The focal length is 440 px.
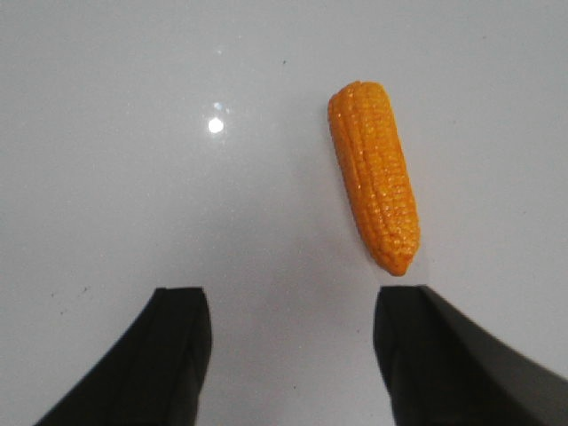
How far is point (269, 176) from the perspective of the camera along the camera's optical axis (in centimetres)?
32.7

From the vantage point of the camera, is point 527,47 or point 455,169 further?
point 527,47

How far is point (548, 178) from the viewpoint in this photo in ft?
1.028

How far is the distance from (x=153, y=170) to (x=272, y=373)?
17.1 centimetres

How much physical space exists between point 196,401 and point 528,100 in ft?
1.112

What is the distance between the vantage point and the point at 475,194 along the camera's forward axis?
312 mm

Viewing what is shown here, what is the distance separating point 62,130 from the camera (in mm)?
351

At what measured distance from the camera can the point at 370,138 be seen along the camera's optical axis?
284mm

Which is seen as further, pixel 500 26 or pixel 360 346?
pixel 500 26

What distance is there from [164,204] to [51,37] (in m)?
0.196

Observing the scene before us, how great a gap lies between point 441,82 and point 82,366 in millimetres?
331

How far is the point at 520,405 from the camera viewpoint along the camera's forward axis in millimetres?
66

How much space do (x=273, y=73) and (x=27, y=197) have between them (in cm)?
21.3

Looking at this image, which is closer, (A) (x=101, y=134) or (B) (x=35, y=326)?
(B) (x=35, y=326)

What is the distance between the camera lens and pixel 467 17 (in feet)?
1.205

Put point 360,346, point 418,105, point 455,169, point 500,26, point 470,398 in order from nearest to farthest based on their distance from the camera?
point 470,398, point 360,346, point 455,169, point 418,105, point 500,26

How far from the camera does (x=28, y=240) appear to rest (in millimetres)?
320

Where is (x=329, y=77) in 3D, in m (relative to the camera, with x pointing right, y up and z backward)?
(0.039, 0.101, -0.355)

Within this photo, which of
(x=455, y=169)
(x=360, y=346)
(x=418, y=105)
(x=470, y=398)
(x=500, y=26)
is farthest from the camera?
(x=500, y=26)

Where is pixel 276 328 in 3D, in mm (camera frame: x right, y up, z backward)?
(-3, -83, -289)

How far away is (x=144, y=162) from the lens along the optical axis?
33.7 centimetres

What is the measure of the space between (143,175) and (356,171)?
0.531 ft

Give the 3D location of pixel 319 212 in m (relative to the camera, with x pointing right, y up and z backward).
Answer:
(0.028, -0.007, -0.315)
